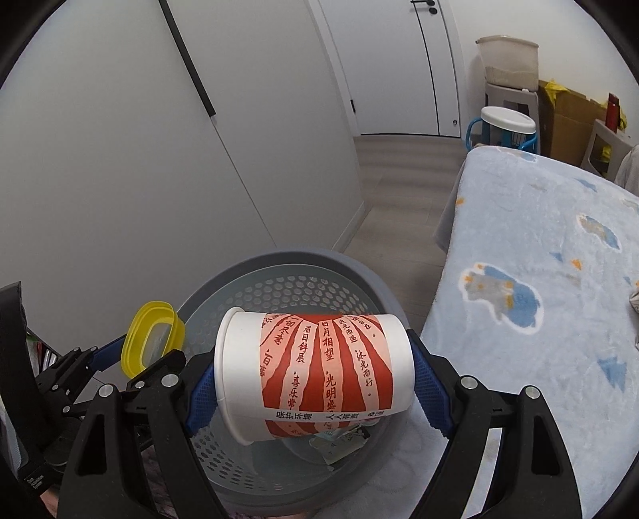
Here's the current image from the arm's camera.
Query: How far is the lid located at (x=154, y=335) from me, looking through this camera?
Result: 0.177 meters
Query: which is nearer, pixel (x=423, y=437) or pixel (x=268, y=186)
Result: Pixel (x=423, y=437)
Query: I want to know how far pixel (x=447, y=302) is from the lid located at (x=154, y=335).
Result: 0.259 meters
